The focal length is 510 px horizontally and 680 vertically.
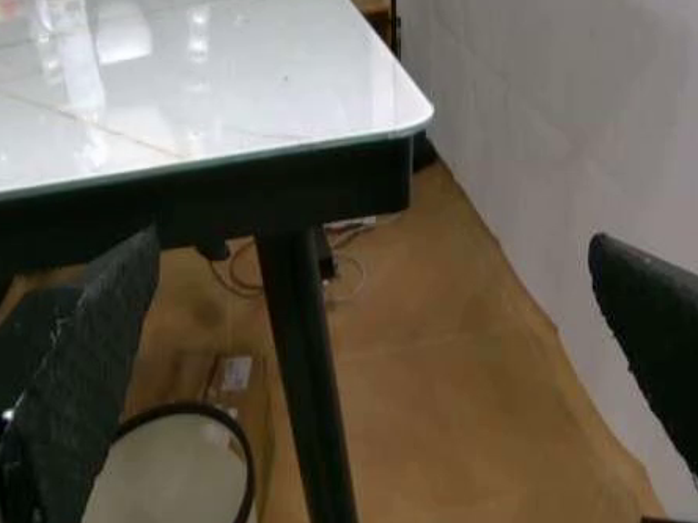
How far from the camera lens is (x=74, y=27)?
53.7cm

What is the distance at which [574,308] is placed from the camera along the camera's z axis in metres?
1.174

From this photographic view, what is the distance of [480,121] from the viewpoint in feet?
5.076

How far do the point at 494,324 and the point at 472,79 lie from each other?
0.563 meters

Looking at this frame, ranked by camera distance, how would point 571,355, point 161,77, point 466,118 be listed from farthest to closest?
point 466,118 → point 571,355 → point 161,77

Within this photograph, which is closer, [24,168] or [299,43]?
[24,168]

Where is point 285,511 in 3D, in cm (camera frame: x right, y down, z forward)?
(-13.1, 38.3, 104.9)

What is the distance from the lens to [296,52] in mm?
405

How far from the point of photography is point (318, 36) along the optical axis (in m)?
0.438

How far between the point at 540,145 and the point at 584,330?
13.17 inches

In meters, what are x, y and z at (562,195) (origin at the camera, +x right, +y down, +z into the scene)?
(0.475, -0.112, 1.158)

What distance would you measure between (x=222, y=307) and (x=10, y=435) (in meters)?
1.525

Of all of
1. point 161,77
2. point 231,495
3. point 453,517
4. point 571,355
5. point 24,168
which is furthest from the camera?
point 571,355

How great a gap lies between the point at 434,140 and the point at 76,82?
1724mm

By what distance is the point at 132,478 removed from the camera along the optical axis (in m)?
0.649

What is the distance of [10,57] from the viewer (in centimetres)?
46.5

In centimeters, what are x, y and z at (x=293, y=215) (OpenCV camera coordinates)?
(-3.4, -2.1, 30.5)

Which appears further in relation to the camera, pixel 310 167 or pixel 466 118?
pixel 466 118

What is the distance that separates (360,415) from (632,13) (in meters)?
0.812

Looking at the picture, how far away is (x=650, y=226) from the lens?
896 mm

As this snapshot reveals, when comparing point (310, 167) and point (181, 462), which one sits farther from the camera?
point (181, 462)

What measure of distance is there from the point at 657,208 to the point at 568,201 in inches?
10.73

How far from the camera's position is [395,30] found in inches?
88.03
